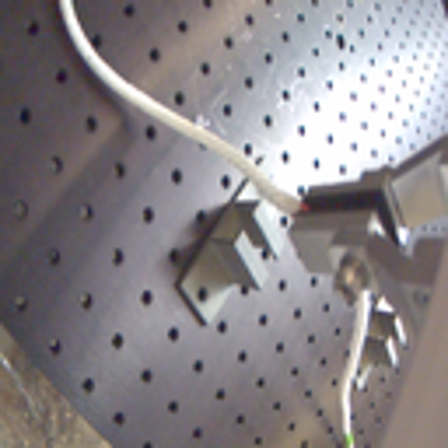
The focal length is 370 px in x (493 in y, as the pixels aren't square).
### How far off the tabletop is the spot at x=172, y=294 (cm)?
approximately 0.0 cm

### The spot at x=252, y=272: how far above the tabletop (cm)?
approximately 2.9 cm

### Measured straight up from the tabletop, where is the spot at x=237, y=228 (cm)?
approximately 2.2 cm

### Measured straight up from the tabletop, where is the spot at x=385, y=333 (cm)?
approximately 2.0 cm

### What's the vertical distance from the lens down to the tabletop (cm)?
approximately 18.9 cm

